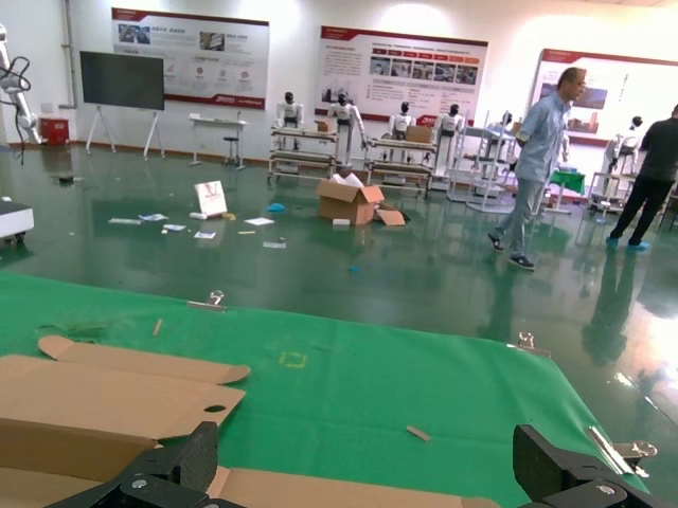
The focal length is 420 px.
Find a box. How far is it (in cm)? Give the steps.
Pixel: (342, 201)
Edges: (320, 200), (374, 206)
Size in the image = sqrt((374 - 320)**2 + (206 - 200)**2) = 54 px
Physical size ~ 57.0 cm
Depth = focal length * physical size / size in the image = 420 * 57.0 / 54 = 443.3 cm
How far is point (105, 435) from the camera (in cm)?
39.6
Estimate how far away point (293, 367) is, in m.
0.618
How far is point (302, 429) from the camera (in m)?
0.499
